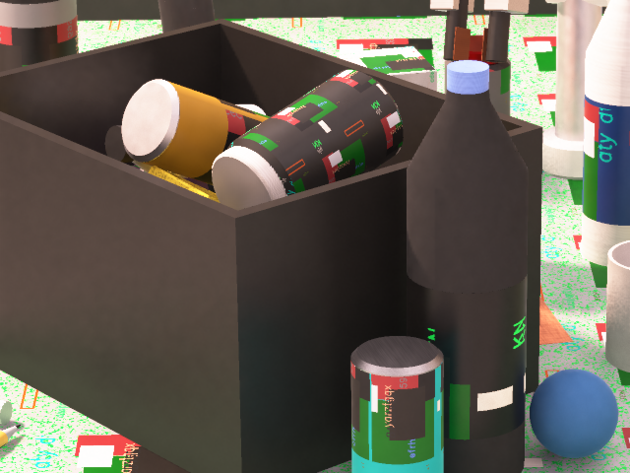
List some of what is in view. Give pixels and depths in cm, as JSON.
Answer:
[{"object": "can", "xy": [182, 128], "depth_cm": 211.3}, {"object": "bottle", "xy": [472, 272], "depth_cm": 197.4}]

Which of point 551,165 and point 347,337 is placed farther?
point 551,165

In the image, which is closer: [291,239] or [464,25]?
[291,239]

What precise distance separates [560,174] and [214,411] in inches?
28.90

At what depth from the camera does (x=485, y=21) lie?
10.399 feet

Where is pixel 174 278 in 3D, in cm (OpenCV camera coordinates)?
(-10.2, 3.1, 202.1)

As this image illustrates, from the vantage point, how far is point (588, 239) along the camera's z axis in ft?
8.06

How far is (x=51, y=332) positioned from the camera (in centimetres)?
217.4

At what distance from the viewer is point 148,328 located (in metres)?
2.06

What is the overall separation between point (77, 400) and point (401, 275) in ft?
0.95

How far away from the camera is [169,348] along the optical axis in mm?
2048

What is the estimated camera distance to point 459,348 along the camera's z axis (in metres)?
2.00

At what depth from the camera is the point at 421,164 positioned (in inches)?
77.66

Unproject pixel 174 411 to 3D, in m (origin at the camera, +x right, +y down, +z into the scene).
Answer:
(-0.105, 0.130, 2.063)

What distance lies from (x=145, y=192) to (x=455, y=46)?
309 millimetres

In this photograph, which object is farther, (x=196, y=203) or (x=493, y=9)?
(x=493, y=9)

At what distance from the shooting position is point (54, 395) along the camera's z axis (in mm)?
2194

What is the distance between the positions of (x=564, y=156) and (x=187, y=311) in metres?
0.73
